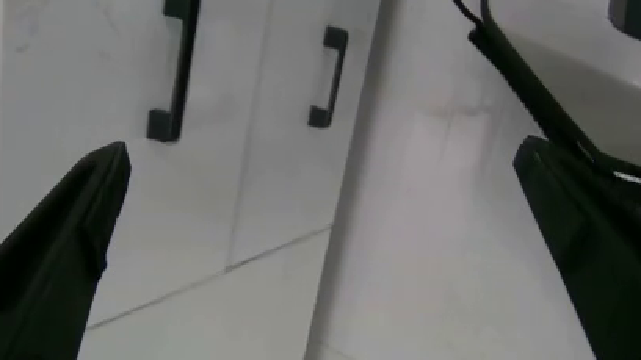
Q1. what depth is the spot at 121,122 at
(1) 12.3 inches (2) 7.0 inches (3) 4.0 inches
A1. 1

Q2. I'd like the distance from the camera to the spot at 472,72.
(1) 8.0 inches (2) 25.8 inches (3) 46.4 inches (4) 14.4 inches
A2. 2

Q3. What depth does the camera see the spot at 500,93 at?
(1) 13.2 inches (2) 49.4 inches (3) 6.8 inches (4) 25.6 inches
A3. 4

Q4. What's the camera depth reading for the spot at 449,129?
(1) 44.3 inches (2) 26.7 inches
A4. 2

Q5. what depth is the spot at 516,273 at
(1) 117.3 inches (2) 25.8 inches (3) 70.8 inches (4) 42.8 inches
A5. 2

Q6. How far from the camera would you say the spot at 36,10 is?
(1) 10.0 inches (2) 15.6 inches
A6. 1

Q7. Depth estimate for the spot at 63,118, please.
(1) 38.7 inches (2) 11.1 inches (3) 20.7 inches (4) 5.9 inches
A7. 2

